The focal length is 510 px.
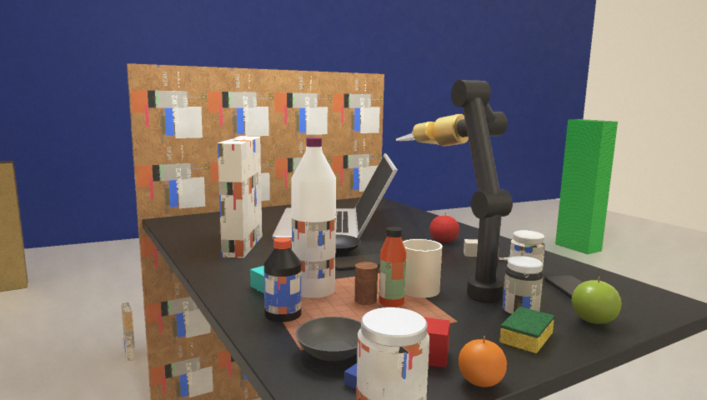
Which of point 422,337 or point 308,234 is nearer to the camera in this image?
point 422,337

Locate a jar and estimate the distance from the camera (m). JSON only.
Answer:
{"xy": [523, 284], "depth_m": 0.922}

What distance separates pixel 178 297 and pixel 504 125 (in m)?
1.194

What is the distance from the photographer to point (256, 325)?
890 millimetres

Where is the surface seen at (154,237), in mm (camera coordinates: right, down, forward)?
(-550, 105, 1415)

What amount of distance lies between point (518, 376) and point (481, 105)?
519 mm

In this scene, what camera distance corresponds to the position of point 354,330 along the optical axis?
0.831 m

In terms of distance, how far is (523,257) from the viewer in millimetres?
963

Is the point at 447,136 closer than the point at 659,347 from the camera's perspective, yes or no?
No

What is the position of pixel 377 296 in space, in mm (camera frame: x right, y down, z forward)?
(48, 193, 1025)

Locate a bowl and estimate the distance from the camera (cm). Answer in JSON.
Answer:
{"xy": [329, 337], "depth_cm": 83.3}

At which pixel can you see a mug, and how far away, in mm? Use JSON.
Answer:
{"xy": [423, 267], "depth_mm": 1008}

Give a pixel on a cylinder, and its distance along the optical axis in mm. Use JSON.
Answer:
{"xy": [366, 282], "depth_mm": 972}

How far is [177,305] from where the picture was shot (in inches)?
67.13

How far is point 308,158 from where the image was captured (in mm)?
977

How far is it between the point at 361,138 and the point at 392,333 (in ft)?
4.616

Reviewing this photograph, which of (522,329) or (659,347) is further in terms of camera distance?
(659,347)

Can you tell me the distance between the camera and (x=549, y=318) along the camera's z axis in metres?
0.862

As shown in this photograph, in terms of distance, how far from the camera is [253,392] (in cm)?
191.4

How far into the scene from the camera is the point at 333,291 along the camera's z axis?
3.398 ft

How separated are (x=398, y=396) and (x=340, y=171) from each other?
1.372 metres
